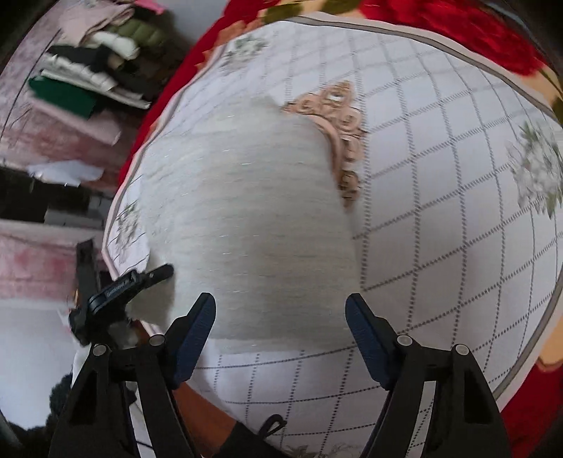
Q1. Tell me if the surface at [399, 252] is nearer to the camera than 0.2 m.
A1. yes

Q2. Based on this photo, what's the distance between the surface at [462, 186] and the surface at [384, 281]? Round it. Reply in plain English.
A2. As the crow flies, the surface at [462, 186] to the surface at [384, 281] is 0.11 m.

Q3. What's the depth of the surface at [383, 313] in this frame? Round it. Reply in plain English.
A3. By my estimate, the surface at [383, 313] is 0.15 m from the camera.

